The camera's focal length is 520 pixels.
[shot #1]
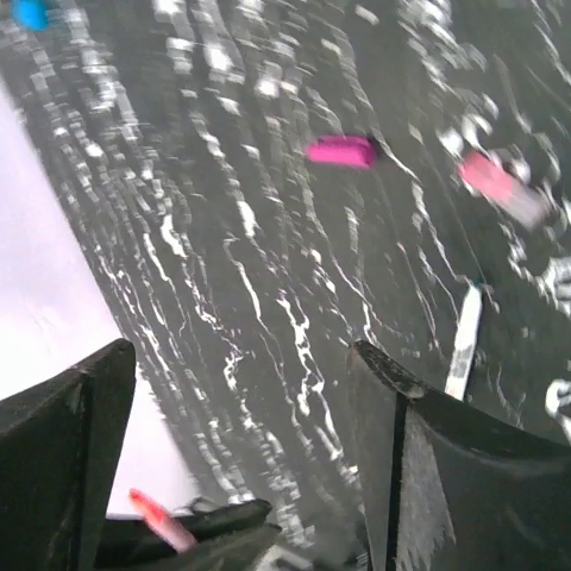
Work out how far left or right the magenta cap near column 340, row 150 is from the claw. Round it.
right by 5 cm

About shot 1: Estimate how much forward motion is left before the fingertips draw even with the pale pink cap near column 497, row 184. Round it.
10 cm

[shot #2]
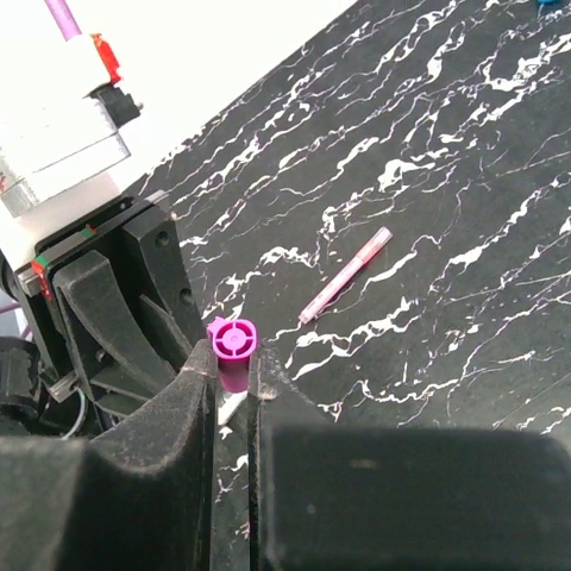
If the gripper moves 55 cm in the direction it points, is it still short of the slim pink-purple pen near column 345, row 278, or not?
no

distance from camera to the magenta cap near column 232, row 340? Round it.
13 cm

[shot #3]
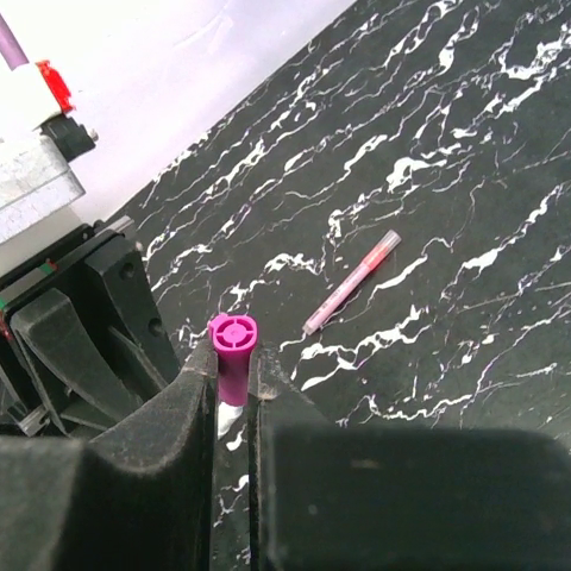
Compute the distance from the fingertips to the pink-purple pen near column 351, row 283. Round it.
33 cm

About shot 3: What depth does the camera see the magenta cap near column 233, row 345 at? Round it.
13 cm

